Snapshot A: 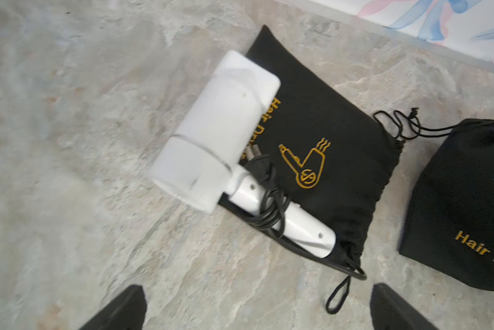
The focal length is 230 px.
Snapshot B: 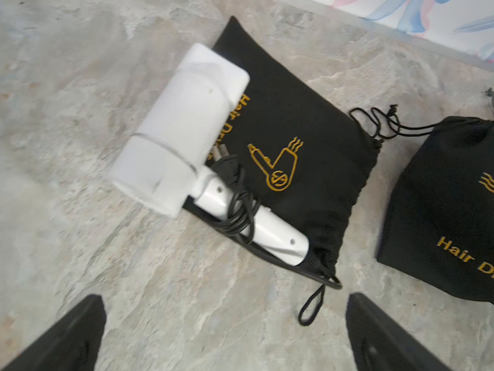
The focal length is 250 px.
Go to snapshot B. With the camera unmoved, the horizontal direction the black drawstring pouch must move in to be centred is left.
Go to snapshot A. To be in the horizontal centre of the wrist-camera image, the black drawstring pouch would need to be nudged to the left.
